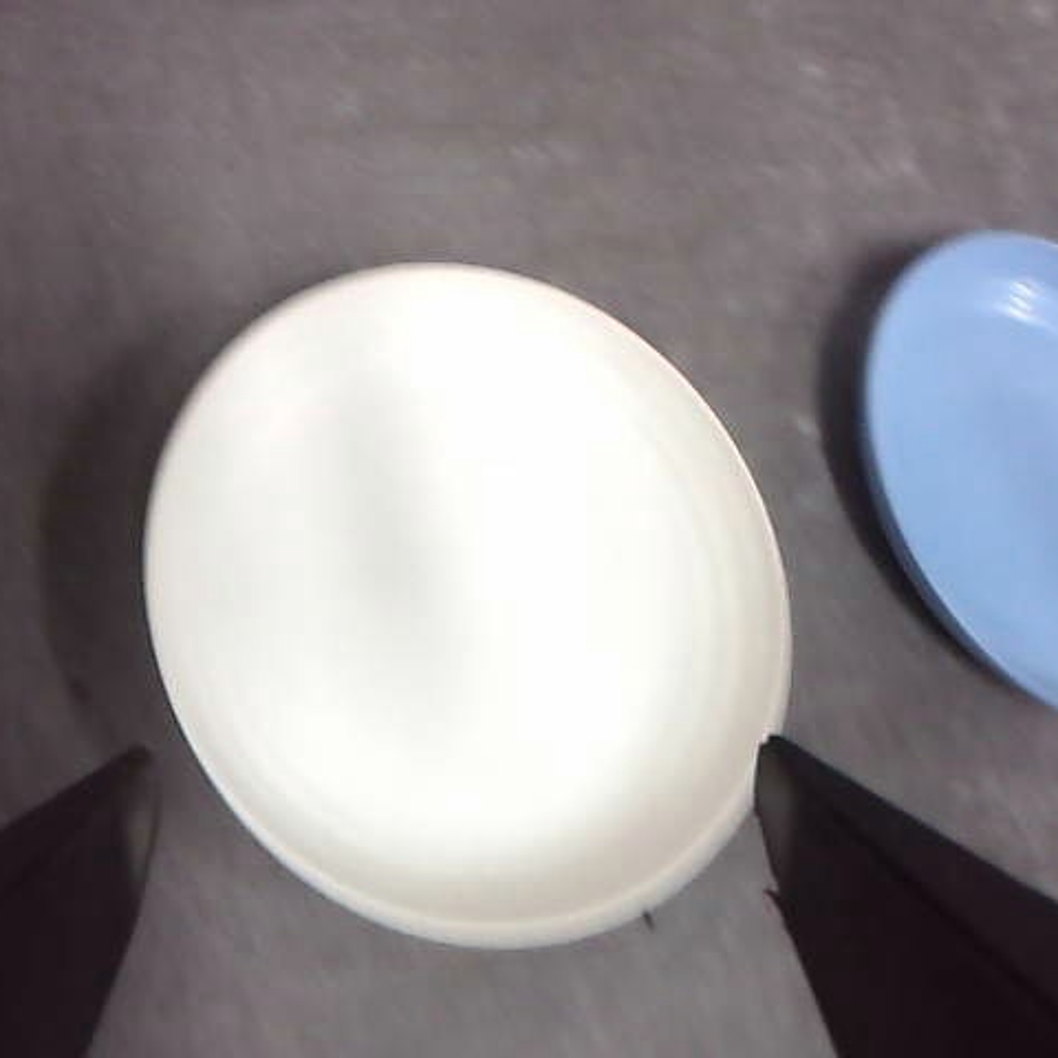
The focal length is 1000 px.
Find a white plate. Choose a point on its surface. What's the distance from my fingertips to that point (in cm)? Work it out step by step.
Where the fingertips would meet: pixel (469, 770), depth ≈ 12.3 cm
White plate: pixel (468, 598), depth ≈ 32.3 cm
Ahead = object depth - fingertip depth = 32.3 - 12.3 = 20.0 cm
Right of the fingertips ≈ 0.1 cm
Down from the fingertips ≈ -0.8 cm
Total distance = sqrt(ahead^2 + right^2 + down^2) = sqrt(20.0^2 + 0.1^2 + (-0.8)^2) = 20.0 cm
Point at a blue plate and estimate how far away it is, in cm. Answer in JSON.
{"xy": [1030, 472], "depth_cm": 41.1}
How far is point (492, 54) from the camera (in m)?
0.396
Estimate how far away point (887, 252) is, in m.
0.429
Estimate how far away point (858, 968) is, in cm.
9.6
